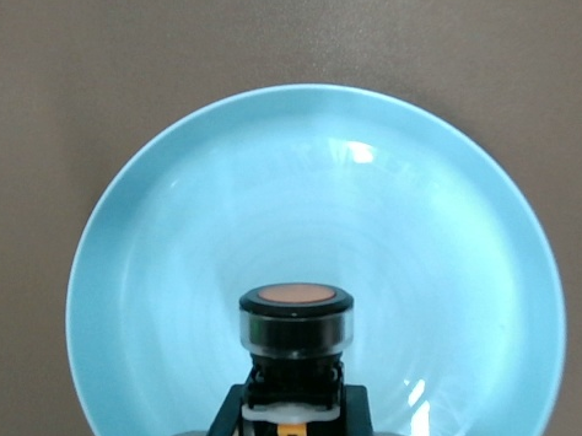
[request] Taking depth into account, what's the distance between the orange switch located at (294, 318) and the surface at (473, 318) in cm? Round it.
[reply] 9
[request] Which is the closer of the two, the surface at (317, 429) or the blue plate located at (152, 269)?
[reply] surface at (317, 429)
[request] From the viewpoint of this shot, is the surface at (473, 318) under 10 centimeters away? (Y/N)
[reply] N
[request] What's the distance from my viewpoint to the orange switch located at (294, 318) in cm? Round it.
[reply] 13
[request] How far away from the viewer does the surface at (98, 92) sit in cm? Round it.
[reply] 19
[request] quick q: the surface at (473, 345) under 40 centimeters from the cam? (Y/N)
[reply] Y
[request] Any idea how far the surface at (107, 125) is from the blue plate located at (152, 269) in cm? Round it.
[reply] 6
[request] Distance from camera to the surface at (109, 361): does it exceed 45 centimeters? (Y/N)
[reply] N
